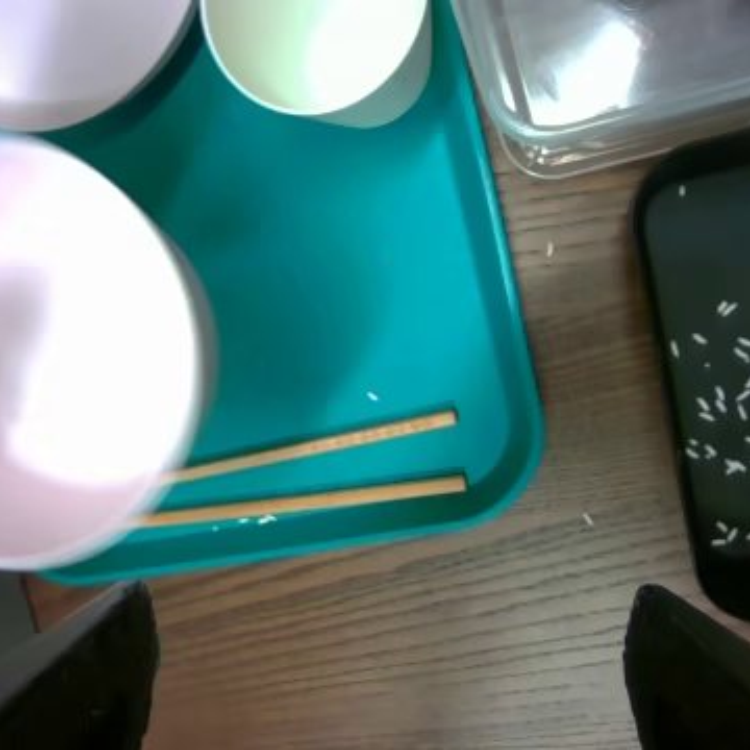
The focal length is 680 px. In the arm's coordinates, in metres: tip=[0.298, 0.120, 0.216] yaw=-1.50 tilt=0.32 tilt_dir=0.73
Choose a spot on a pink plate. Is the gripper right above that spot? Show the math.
Pink plate: at (7, 417)
Spot straight below the gripper: (488, 366)
Error right in the picture ~ -0.164 m
Error up in the picture ~ -0.007 m
Picture right, in the arm's axes = (cos(yaw), sin(yaw)) = (cos(-1.50), sin(-1.50)) = (0.071, -0.997)
Picture up, in the arm's axes = (-sin(yaw), cos(yaw)) = (0.997, 0.071)
Move = error right * picture right + error up * picture up = -0.164 * (0.071, -0.997) + (-0.007) * (0.997, 0.071) = (-0.019, 0.163) m
Goal = tip + move = (0.298, 0.120) + (-0.019, 0.163) = (0.279, 0.283) m
Length of the move = sqrt((-0.019)**2 + 0.163**2) = 0.164 m
Lined up (within 0.02 m)? 0.164 >= 0.02, so no
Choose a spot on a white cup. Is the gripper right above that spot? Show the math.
White cup: at (326, 59)
Spot straight below the gripper: (488, 366)
Error right in the picture ~ -0.054 m
Error up in the picture ~ 0.117 m
Picture right, in the arm's axes = (cos(yaw), sin(yaw)) = (cos(-1.50), sin(-1.50)) = (0.071, -0.997)
Picture up, in the arm's axes = (-sin(yaw), cos(yaw)) = (0.997, 0.071)
Move = error right * picture right + error up * picture up = -0.054 * (0.071, -0.997) + 0.117 * (0.997, 0.071) = (0.113, 0.062) m
Goal = tip + move = (0.298, 0.120) + (0.113, 0.062) = (0.411, 0.182) m
Length of the move = sqrt(0.113**2 + 0.062**2) = 0.129 m
Lined up (within 0.02 m)? 0.129 >= 0.02, so no
